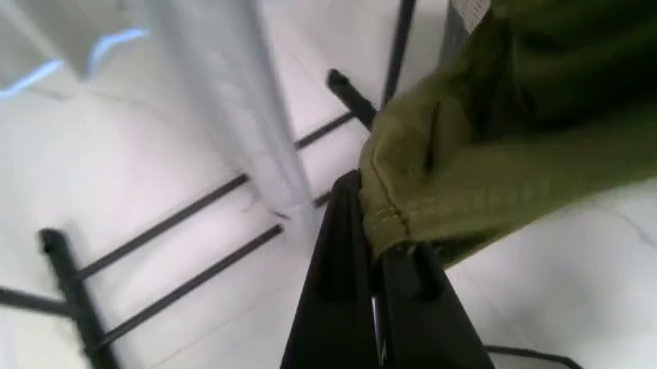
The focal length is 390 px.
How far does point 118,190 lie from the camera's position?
846mm

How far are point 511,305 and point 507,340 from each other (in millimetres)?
66

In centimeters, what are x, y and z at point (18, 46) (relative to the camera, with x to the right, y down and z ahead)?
(-74.5, -33.2, 91.8)

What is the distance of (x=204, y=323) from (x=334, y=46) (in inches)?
30.03

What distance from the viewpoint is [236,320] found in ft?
2.380

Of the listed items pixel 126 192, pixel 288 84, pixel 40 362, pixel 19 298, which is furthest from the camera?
pixel 288 84

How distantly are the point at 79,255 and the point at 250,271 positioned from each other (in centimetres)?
35.7

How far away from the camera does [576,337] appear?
716 millimetres

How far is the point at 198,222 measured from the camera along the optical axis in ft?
2.661

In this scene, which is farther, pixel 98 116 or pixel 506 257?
pixel 98 116

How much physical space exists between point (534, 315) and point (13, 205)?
3.657 feet

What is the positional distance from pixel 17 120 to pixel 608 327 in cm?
138.3

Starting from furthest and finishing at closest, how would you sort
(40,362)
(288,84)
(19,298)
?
(288,84)
(40,362)
(19,298)

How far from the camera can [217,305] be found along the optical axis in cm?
73.6

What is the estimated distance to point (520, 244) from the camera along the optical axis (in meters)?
0.799

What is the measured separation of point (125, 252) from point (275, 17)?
74.4 centimetres

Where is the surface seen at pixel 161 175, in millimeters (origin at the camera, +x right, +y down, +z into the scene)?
(-378, -21, 865)

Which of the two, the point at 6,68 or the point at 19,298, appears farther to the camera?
the point at 6,68

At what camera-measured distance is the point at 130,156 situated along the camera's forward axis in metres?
0.887

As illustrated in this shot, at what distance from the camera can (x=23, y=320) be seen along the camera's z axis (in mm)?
724

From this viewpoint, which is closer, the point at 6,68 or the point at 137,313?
the point at 137,313

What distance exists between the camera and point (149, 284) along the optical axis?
0.752 meters

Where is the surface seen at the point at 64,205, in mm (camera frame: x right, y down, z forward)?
(-577, 47, 830)
